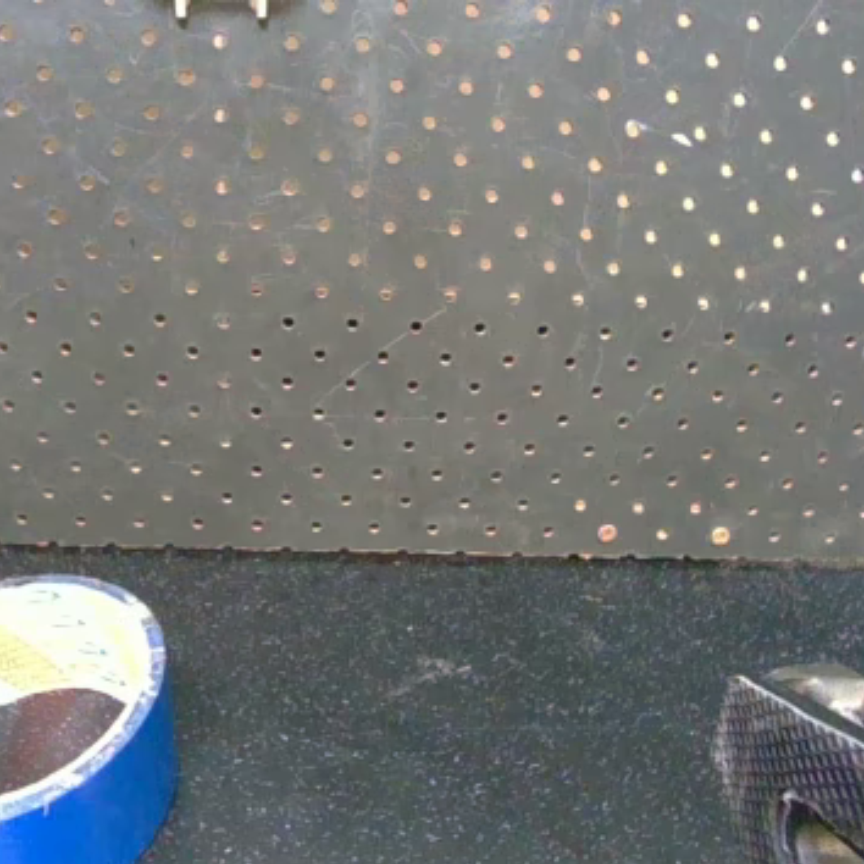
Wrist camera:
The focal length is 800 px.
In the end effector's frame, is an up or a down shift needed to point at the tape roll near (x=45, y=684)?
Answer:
You'd move down.
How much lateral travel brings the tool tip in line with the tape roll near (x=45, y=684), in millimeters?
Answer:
Looks like 110 mm left.
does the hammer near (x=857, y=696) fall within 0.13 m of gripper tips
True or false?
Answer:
false
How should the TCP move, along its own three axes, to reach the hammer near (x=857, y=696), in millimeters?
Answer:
Go 178 mm right, 136 mm down and 135 mm forward.
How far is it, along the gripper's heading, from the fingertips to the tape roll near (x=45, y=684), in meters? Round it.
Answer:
0.14 m or so.
